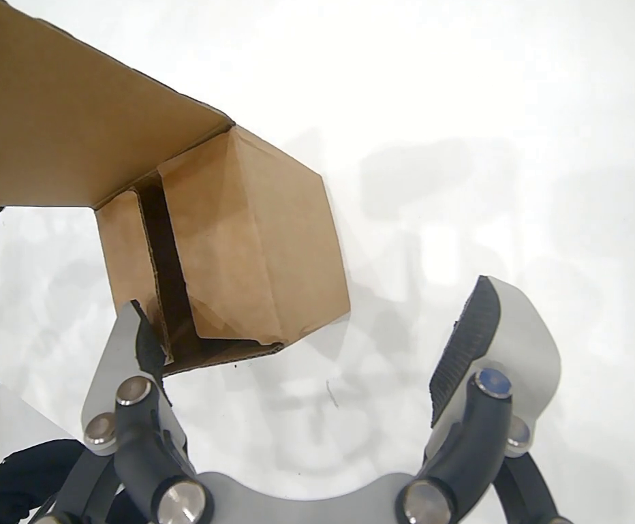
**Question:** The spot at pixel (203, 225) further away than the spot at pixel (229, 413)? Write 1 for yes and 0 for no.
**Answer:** 0

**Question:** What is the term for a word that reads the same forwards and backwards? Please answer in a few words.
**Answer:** A palindrome

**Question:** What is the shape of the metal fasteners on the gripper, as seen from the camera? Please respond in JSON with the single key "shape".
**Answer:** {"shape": "round"}

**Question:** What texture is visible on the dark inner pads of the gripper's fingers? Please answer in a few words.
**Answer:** A ridged, rough texture

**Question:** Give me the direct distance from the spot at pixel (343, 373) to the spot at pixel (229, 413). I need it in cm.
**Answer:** 9.1 cm

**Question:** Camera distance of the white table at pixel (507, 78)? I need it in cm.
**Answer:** 15.1 cm

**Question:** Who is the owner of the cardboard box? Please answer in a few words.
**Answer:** The photo cannot show that.

